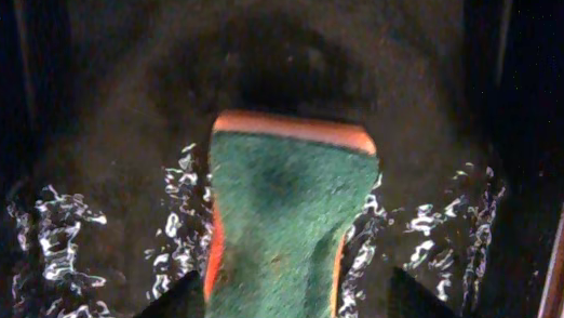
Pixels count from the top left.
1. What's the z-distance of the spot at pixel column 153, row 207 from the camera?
Approx. 5.7 in.
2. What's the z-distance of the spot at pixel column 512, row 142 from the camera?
Approx. 5.3 in.
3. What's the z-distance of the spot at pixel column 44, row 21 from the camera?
Approx. 5.0 in.
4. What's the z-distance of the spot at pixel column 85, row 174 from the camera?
Approx. 5.5 in.
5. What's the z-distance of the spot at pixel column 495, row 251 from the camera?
Approx. 5.6 in.
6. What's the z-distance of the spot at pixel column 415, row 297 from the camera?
Approx. 3.0 in.
